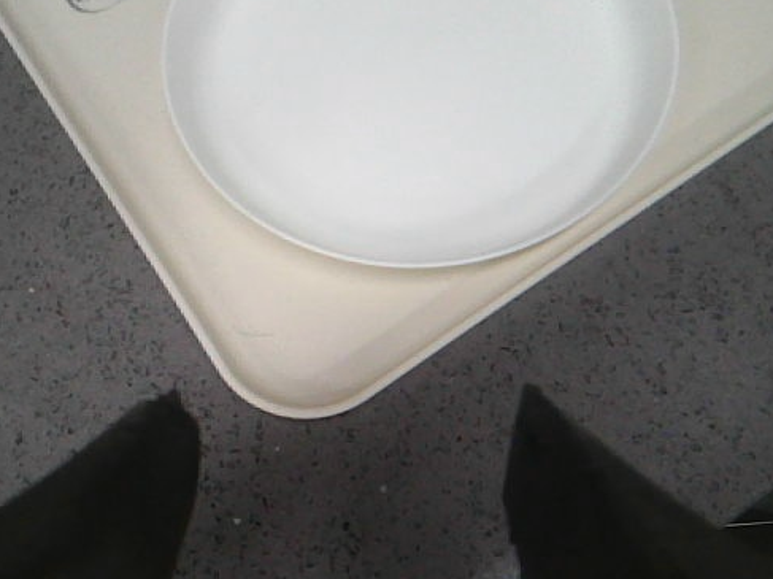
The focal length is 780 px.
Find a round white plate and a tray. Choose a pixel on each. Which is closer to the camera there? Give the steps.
Round white plate: at (403, 100), depth ≈ 29.3 cm
Tray: at (305, 330), depth ≈ 26.4 cm
Comparison: 26.4 < 29.3
Answer: tray
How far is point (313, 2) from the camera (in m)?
0.31
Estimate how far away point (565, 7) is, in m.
0.30
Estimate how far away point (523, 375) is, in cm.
25.3
